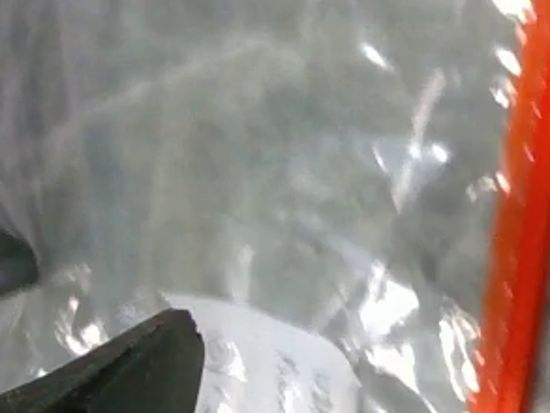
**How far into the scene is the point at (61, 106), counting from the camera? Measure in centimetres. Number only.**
24.6

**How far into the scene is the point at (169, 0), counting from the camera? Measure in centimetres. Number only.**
21.3

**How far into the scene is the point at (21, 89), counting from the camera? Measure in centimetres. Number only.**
25.8

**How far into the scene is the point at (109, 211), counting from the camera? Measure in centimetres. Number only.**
23.6

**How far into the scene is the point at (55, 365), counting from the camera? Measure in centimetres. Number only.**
26.0

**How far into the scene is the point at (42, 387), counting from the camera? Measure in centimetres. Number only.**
11.0

